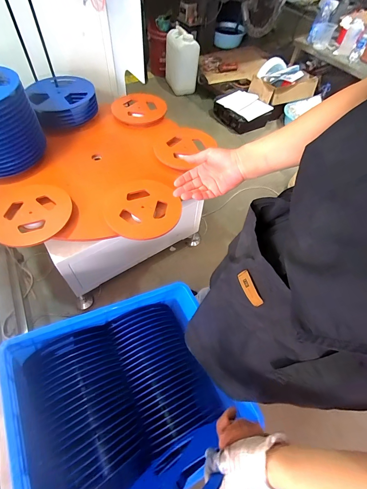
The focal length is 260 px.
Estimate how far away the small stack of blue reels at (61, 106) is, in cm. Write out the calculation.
Endpoints: (29, 102), (97, 102)
True size: about 32.9 cm
Size in pixels = 97 - 29 = 68 px
Distance = focal length * true size / size in pixels = 260 * 32.9 / 68 = 125.8 cm
